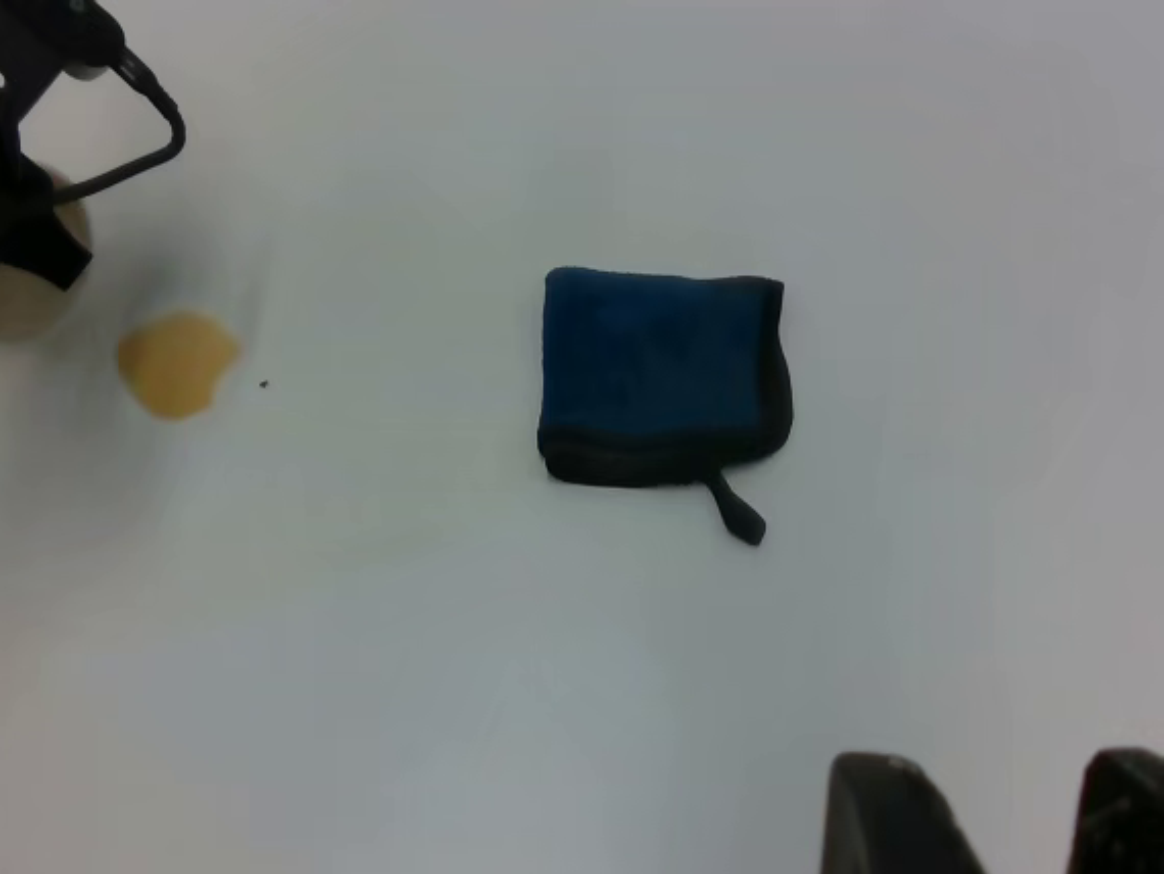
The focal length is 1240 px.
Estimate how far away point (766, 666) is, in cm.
51.0
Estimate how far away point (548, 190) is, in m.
0.662
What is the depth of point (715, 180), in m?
0.659
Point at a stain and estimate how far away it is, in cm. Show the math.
Location: (176, 358)
Edge pixels: (134, 394), (228, 332)
Size in the image = sqrt((228 - 134)^2 + (394 - 332)^2) = 113 px
Actual size: about 5.5 cm
Distance from the camera = focal length * actual size / size in the image = 1240 * 5.5 / 113 = 60.4 cm
